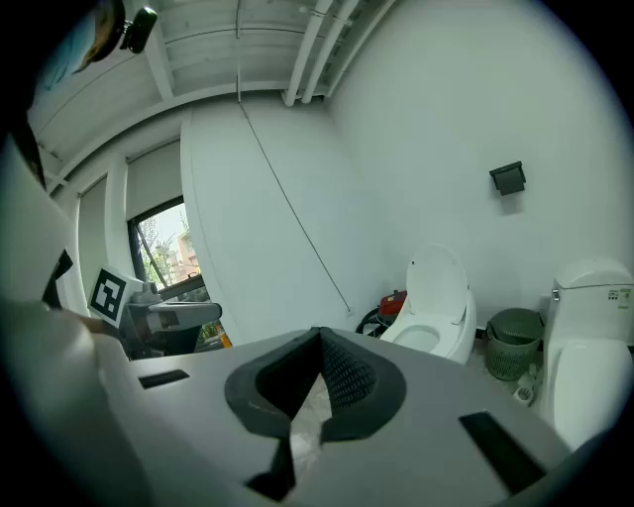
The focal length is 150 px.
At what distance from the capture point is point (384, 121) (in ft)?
3.01

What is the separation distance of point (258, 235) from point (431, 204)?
1.28 meters

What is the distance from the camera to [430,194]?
2.838ft

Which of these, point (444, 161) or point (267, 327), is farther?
point (267, 327)

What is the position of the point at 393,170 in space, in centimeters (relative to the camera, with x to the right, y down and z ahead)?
(61.1, -67.9, 105.9)

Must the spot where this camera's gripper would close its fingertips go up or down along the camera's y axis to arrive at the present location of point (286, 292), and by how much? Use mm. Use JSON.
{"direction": "down", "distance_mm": 242}

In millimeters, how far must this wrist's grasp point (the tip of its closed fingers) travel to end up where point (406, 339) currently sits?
958

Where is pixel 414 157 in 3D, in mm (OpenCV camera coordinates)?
(686, -689, 860)

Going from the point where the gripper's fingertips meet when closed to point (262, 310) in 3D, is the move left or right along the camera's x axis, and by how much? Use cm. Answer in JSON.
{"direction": "left", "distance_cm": 41.0}

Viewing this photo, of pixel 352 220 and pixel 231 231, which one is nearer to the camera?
pixel 231 231

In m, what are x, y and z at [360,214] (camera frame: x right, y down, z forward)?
(0.400, -0.383, 1.402)

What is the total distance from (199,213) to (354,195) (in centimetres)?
135.1

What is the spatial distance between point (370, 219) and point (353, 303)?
838mm

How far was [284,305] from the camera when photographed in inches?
42.63

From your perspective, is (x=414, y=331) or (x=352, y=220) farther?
(x=352, y=220)

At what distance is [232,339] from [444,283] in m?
1.41

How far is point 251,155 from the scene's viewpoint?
1087 mm

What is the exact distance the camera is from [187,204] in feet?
2.93

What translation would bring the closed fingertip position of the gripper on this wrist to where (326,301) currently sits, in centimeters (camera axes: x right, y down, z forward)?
(6.8, 34.3, 109.4)

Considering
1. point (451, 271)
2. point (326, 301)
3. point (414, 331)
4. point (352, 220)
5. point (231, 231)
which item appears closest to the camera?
point (451, 271)

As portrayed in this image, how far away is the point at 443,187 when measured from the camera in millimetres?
765

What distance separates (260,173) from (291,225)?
51.6cm

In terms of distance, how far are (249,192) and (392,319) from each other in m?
1.48

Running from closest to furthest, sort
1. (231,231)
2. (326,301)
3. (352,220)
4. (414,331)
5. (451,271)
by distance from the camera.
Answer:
(451,271), (414,331), (231,231), (326,301), (352,220)

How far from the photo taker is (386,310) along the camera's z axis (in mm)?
1083

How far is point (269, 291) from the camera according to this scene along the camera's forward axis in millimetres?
1055

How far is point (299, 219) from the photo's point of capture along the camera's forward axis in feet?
3.89
